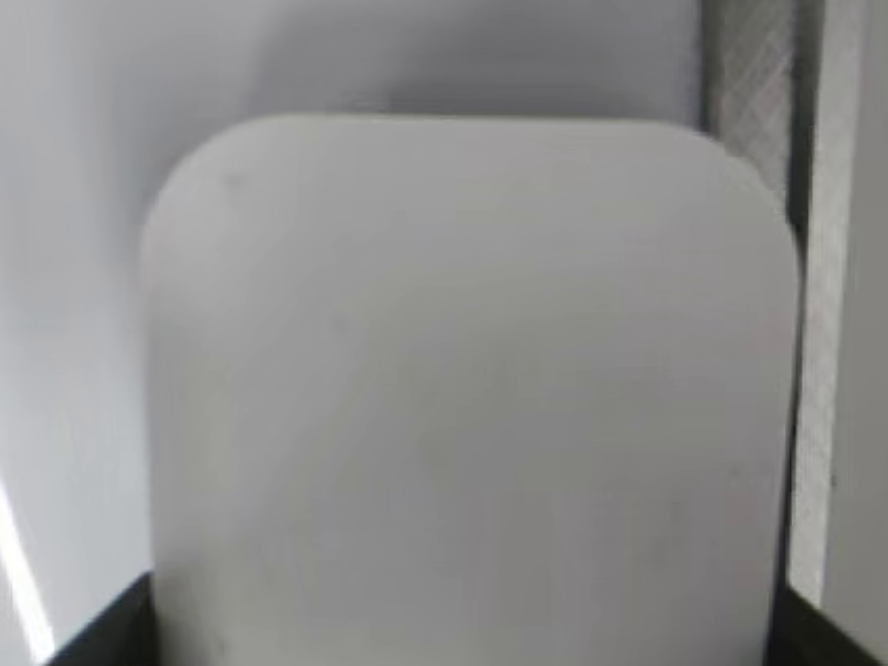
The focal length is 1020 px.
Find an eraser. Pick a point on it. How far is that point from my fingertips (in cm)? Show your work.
Where the fingertips would meet: pixel (451, 636), depth ≈ 12.1 cm
Eraser: pixel (457, 438), depth ≈ 9.7 cm
Forward = object depth − fingertip depth = 9.7 − 12.1 = -2.4 cm
Right of the fingertips ≈ 0.1 cm
Down from the fingertips ≈ -2.4 cm
Total distance = √(forward² + right² + down²) = √((-2.4)² + 0.1² + (-2.4)²) = 3.4 cm
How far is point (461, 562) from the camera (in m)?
0.099
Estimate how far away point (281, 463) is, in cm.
9.7
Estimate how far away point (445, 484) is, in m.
0.097
